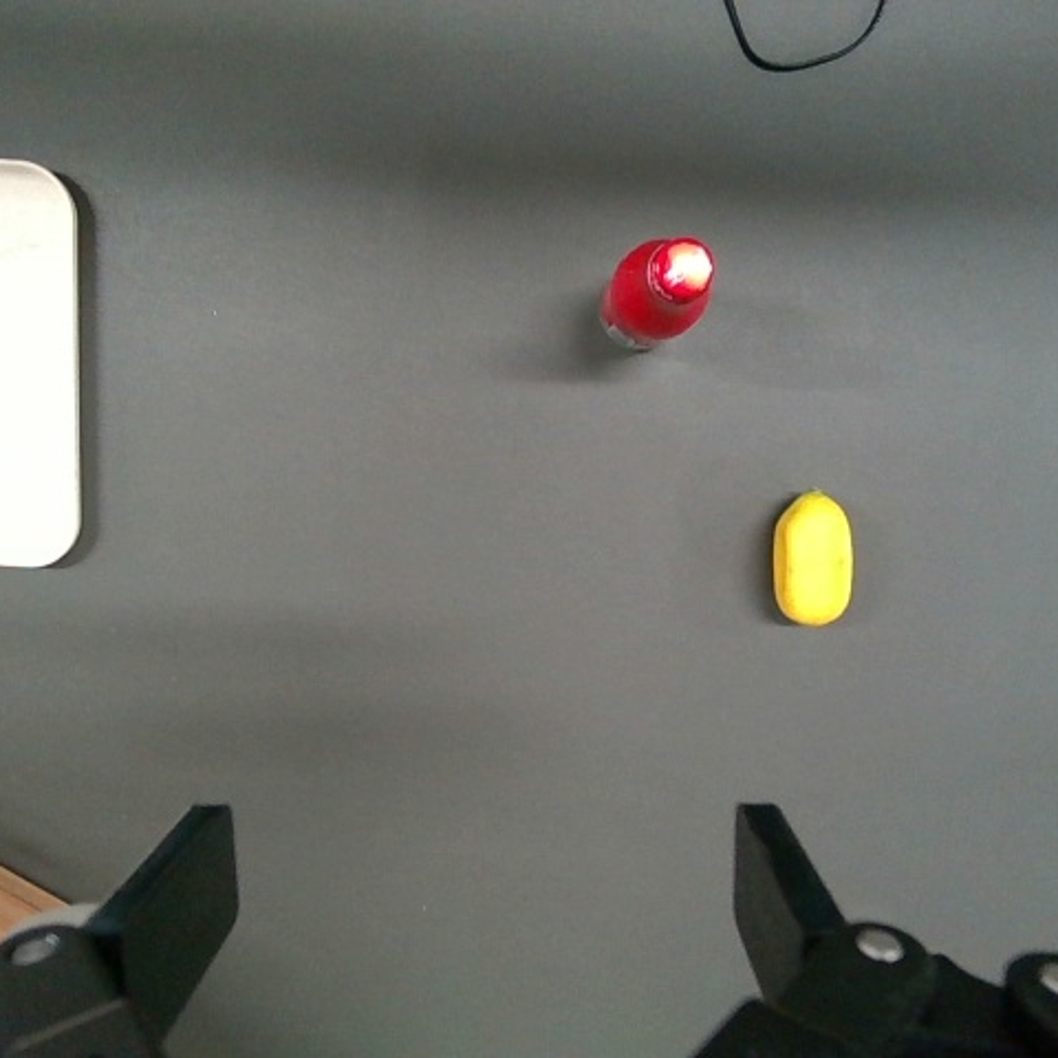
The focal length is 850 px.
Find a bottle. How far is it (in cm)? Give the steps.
Position in the image: (657, 292)
Edges: (636, 247), (679, 334)
Apparent size = √((679 − 636)² + (334 − 247)²) = 97 px
Actual size ≈ 4.8 cm
Depth = focal length × actual size / apparent size = 850 × 4.8 / 97 = 42.1 cm
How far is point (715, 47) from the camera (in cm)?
53.4
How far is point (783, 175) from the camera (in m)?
0.55
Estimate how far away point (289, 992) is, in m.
0.63
